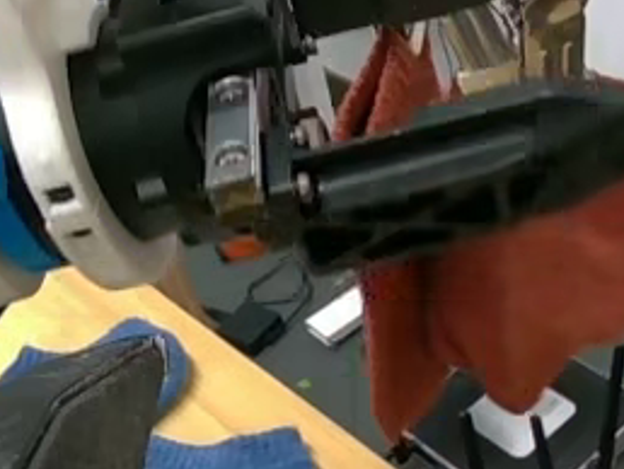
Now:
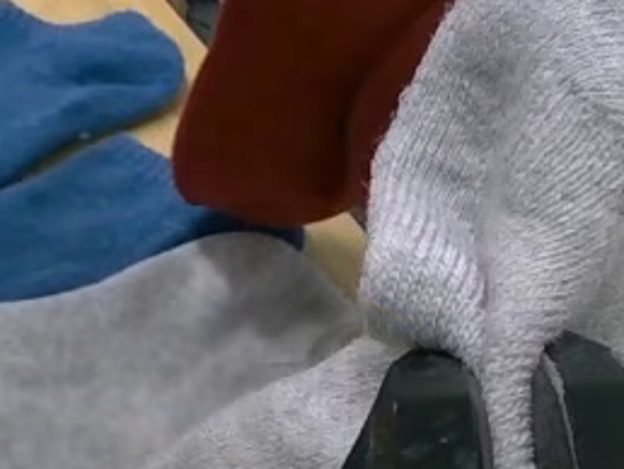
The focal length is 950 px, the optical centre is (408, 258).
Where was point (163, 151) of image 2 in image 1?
[187, 439]
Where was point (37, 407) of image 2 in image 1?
out of view
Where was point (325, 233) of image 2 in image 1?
[333, 468]
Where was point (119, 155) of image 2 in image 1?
[148, 457]
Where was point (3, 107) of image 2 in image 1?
hidden
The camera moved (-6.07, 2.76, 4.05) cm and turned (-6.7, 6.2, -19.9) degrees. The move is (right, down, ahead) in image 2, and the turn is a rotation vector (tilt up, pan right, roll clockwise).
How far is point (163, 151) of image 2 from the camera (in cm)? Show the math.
Same point in image 1: (187, 439)
Lens distortion: small
Without the rotation = (187, 439) rotated by (6.7, -6.2, 19.9) degrees = (49, 227)
Shift in x = 49 - 163 = -114 px
Pixels from centre = 49 - 408 = -359 px
Depth = (focal length * move right - pixels from centre * move ahead) / shift = (950 * (-6.07) - (-359) * 4.05) / (-114) = (-5766.5 - (-1453.95)) / (-114) = -4312.55 / (-114) = 37.8 cm
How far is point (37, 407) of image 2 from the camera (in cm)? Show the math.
Same point in image 1: out of view, so can't triangulate
Depth by eye ~ 26.9 cm
